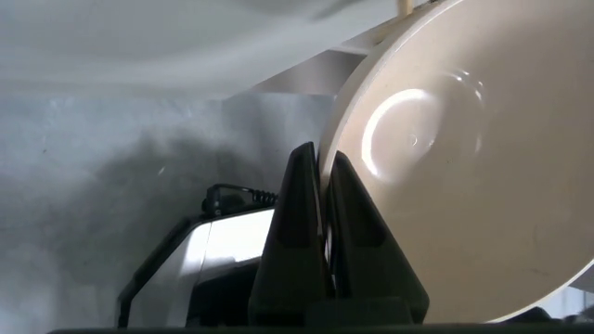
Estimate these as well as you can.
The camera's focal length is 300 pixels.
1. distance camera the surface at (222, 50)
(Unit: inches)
10.4
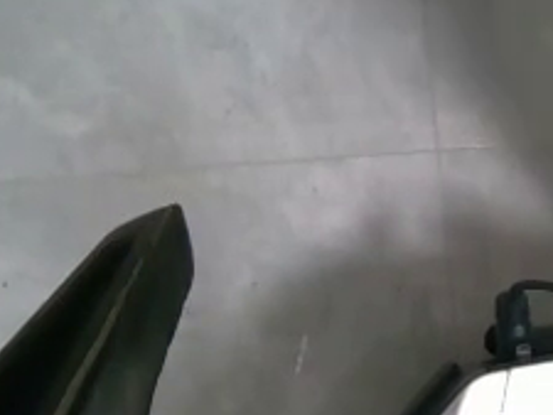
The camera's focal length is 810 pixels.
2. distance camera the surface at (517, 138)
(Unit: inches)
30.5
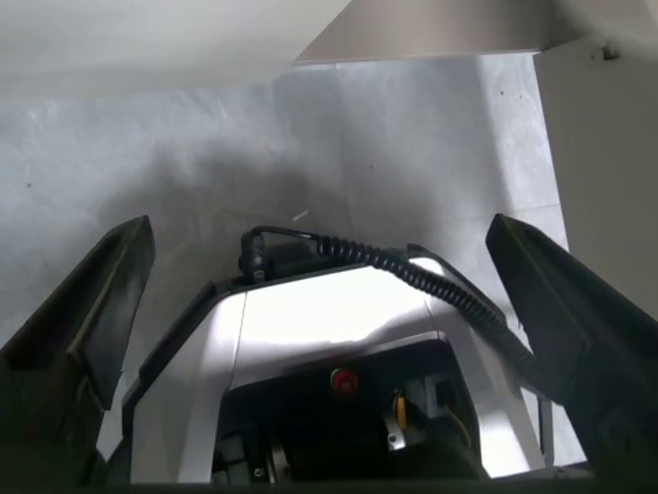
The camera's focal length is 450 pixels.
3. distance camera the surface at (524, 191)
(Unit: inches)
32.3
